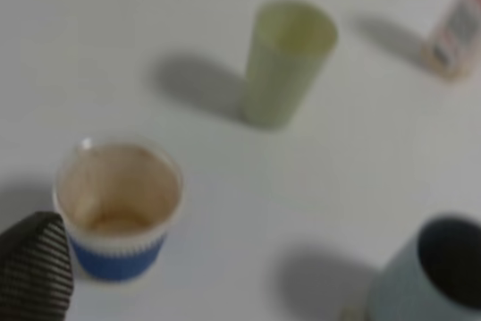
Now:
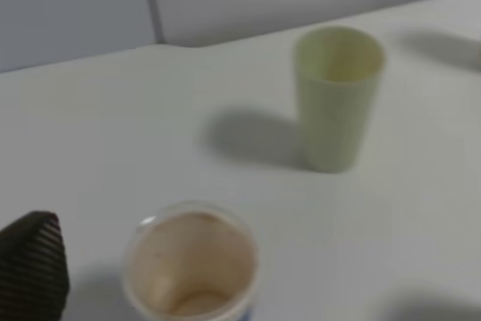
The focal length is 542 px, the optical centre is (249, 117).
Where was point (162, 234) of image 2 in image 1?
[98, 158]
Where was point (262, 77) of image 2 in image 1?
[220, 27]
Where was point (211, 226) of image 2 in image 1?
[145, 160]
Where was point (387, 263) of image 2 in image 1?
[295, 221]
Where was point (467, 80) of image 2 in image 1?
[405, 72]
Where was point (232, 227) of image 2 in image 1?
[163, 164]
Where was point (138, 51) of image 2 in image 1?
out of view
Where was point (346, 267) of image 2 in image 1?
[258, 218]
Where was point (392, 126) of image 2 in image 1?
[328, 101]
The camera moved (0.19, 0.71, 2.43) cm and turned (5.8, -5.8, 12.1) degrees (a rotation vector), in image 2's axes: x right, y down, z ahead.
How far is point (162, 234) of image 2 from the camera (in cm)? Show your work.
Same point in image 1: (98, 158)
Lens distortion: small
Corrected for the turn = (98, 158) rotated by (-5.8, 5.8, -12.1) degrees = (171, 237)
Parallax in x = 171 - 162 = 9 px, too small to triangulate
Depth by eye ≈ 30.0 cm
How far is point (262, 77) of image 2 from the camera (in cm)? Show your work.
Same point in image 1: (220, 27)
Lens distortion: small
Corrected for the turn = (220, 27) rotated by (-5.8, 5.8, -12.1) degrees = (262, 85)
Parallax in y = 85 - 77 = 8 px, too small to triangulate
Depth by eye ≈ 54.6 cm
